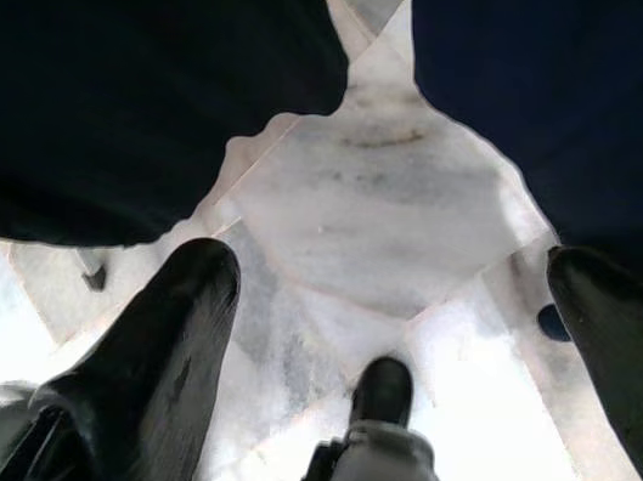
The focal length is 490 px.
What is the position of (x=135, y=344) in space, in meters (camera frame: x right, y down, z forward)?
(-0.024, 0.014, 0.065)

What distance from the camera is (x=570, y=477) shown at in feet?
1.943

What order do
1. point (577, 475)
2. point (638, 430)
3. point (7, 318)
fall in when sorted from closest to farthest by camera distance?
point (638, 430) < point (577, 475) < point (7, 318)

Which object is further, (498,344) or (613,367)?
(498,344)

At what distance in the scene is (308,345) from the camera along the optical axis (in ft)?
2.181

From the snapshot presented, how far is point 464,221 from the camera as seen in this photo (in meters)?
0.641

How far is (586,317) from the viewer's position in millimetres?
88

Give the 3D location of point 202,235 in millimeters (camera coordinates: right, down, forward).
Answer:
(-170, -8, 707)

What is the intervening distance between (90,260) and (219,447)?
0.316m

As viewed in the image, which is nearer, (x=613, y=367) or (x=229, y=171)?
(x=613, y=367)

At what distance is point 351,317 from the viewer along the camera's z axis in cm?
65.7

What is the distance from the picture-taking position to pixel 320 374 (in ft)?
2.160

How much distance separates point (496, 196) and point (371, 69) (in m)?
0.245

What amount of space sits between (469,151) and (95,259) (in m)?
0.543

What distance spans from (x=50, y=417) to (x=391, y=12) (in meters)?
0.725

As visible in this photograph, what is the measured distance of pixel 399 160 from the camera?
2.182ft

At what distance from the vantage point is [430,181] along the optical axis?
65.5 centimetres

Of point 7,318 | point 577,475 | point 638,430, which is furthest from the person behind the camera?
point 7,318

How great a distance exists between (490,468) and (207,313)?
63.1 centimetres

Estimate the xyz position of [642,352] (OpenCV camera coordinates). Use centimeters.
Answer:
(4.8, 1.7, 7.4)

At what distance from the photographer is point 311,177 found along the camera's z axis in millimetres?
686

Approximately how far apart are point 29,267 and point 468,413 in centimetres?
66.7

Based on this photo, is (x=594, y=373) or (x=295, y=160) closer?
(x=594, y=373)
